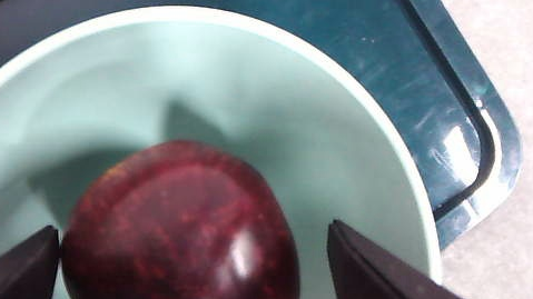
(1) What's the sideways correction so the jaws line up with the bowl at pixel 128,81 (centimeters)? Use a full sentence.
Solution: The lateral shift required before the jaws line up with the bowl at pixel 128,81 is 2.0 cm left.
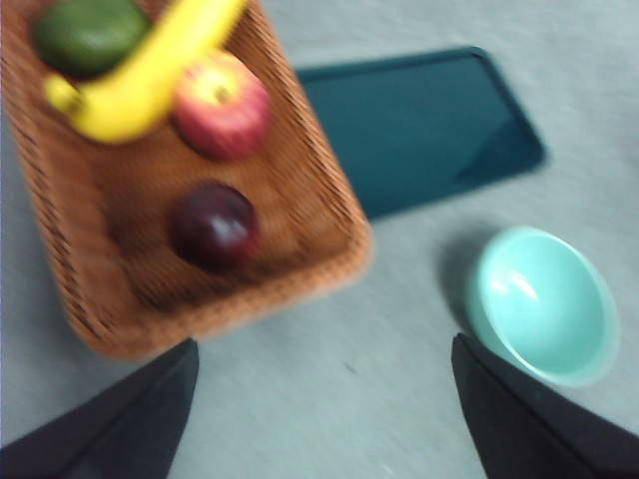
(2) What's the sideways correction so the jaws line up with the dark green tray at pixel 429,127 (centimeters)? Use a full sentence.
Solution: The lateral shift required before the jaws line up with the dark green tray at pixel 429,127 is 10.4 cm right.
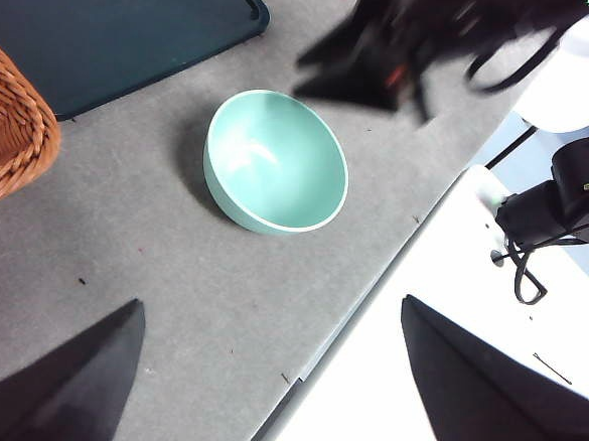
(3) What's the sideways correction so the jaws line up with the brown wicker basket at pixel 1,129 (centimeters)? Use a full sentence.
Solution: The lateral shift required before the jaws line up with the brown wicker basket at pixel 1,129 is 16.5 cm left.
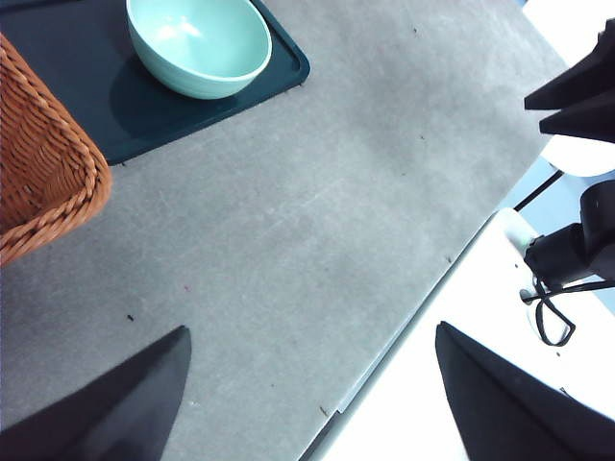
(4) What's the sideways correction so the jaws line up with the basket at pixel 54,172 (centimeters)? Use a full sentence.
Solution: The lateral shift required before the jaws line up with the basket at pixel 54,172 is 16.7 cm left.
